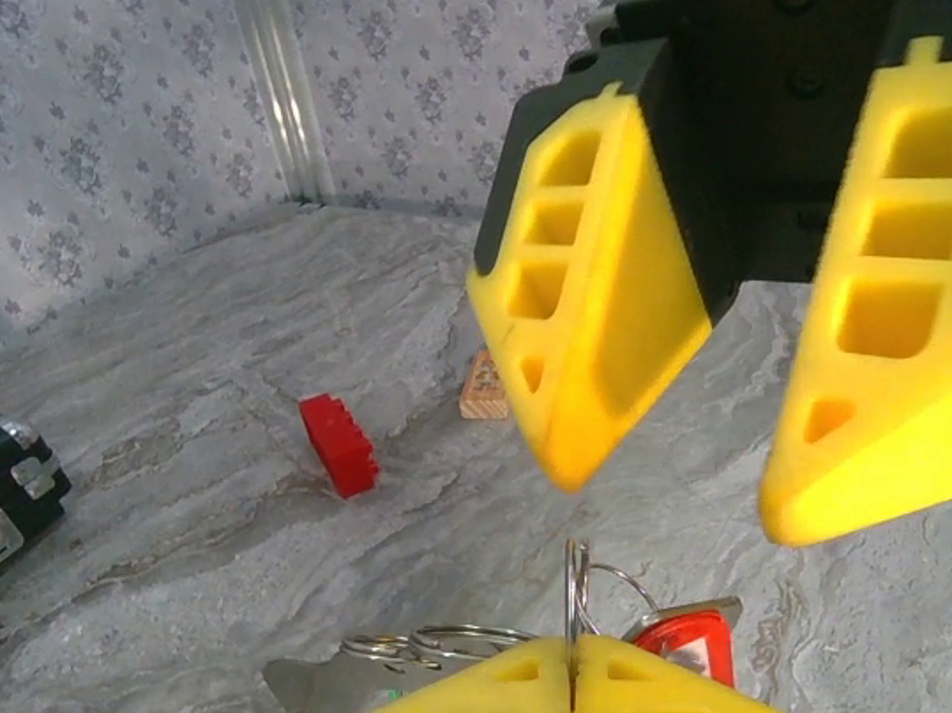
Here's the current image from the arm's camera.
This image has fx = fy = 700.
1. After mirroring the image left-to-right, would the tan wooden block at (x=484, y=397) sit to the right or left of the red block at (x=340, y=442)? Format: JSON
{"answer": "left"}
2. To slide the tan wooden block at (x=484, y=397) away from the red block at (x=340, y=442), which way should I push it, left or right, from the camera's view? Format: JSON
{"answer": "right"}
